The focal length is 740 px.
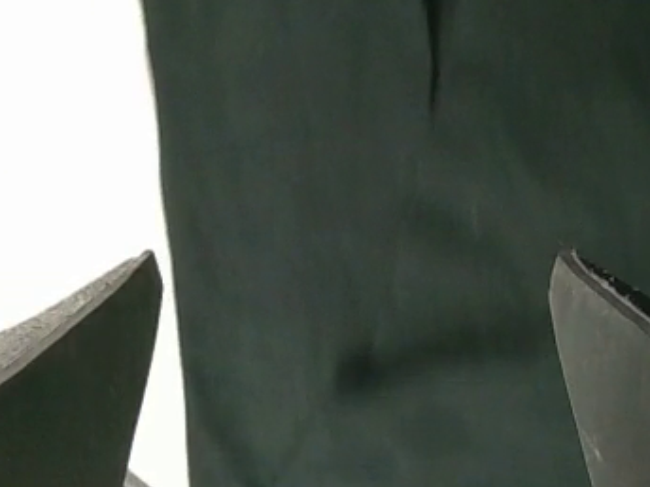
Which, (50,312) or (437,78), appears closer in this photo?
(50,312)

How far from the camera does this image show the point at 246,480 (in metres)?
0.398

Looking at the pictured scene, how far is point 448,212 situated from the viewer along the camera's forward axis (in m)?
0.235

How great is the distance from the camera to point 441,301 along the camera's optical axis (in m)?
0.254

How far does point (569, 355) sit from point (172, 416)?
12.57 inches

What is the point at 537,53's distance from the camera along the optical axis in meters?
0.188

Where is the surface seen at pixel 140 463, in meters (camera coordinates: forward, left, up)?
(0.474, 0.112, -0.134)

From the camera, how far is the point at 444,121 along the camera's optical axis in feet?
0.720

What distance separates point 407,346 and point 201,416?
6.34 inches

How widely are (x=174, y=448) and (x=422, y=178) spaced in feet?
0.887

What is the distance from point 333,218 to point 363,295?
0.032 metres

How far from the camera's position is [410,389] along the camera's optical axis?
287 millimetres

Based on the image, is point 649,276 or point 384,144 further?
point 384,144

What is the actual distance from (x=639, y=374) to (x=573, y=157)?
0.106m

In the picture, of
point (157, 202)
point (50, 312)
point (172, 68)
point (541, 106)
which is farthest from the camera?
point (157, 202)

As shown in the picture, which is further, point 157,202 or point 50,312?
point 157,202

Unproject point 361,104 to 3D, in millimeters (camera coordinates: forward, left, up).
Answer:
(236, -12, 45)

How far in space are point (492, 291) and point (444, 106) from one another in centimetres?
6.3

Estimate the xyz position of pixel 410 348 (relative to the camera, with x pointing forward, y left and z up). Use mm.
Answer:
(275, -32, -38)

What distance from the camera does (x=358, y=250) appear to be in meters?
0.269

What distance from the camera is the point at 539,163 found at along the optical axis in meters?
0.205

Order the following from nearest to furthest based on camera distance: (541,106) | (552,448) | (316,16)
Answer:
(541,106)
(316,16)
(552,448)

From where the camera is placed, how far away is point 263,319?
0.325 metres
